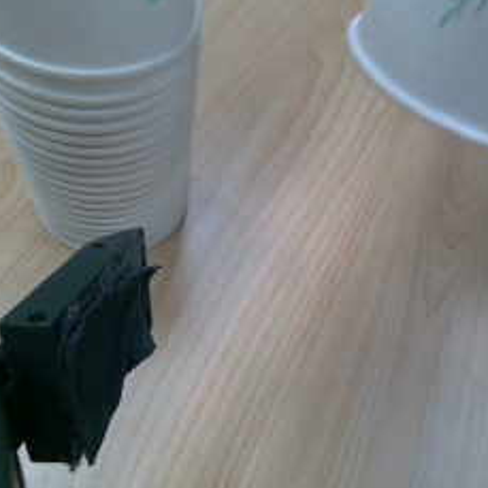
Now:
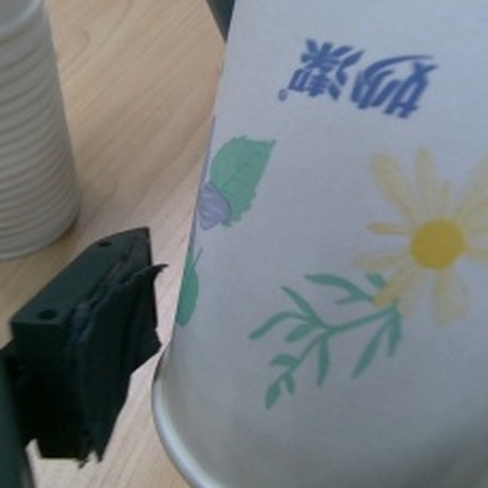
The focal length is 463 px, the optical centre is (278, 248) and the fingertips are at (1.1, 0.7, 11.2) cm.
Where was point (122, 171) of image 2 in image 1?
[226, 164]
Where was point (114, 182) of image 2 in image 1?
[217, 176]
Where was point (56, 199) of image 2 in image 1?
[173, 202]
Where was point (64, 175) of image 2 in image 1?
[183, 181]
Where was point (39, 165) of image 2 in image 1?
[165, 175]
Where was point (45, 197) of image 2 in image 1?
[165, 201]
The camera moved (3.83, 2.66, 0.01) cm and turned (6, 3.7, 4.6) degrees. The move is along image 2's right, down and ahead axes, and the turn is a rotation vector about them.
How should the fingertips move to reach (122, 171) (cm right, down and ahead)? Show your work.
Same point in image 1: (226, 164)
Lens distortion: small
Corrected for the turn = (226, 164) rotated by (-6, -3.7, -4.6) degrees = (192, 218)
Parallax in x = 192 - 122 = 70 px
Pixels from centre = 192 - 278 = -86 px
Depth = (focal length * move right - pixels from centre * move ahead) / parallax = (463 * 3.83 - (-86) * 0.01) / 70 = (1773.29 - (-0.86)) / 70 = 1774.15 / 70 = 25.3 cm
Right of the camera = (x - centre x) * depth / focal length = (122 - 278) * 25.3 / 463 = -8.5 cm
Down from the camera = (y - centre y) * depth / focal length = (171 - 248) * 25.3 / 463 = -4.2 cm
From the fingertips = (right, down, depth) - fingertips = (-8.5, -4.2, 25.3) - (1.1, 0.7, 11.2) = (-9.6, -4.9, 14.1) cm
Between the fingers? no
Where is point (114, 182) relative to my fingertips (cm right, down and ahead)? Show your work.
Same point in image 1: (217, 176)
Lens distortion: small
Corrected for the turn = (217, 176) rotated by (-6, -3.7, -4.6) degrees = (183, 231)
Parallax in x = 183 - 114 = 69 px
Pixels from centre = 183 - 278 = -95 px
Depth = (focal length * move right - pixels from centre * move ahead) / parallax = (463 * 3.83 - (-95) * 0.01) / 69 = (1773.29 - (-0.95)) / 69 = 1774.24 / 69 = 25.7 cm
Right of the camera = (x - centre x) * depth / focal length = (114 - 278) * 25.7 / 463 = -9.1 cm
Down from the camera = (y - centre y) * depth / focal length = (182 - 248) * 25.7 / 463 = -3.7 cm
From the fingertips = (right, down, depth) - fingertips = (-9.1, -3.7, 25.7) - (1.1, 0.7, 11.2) = (-10.2, -4.4, 14.5) cm
Between the fingers? no
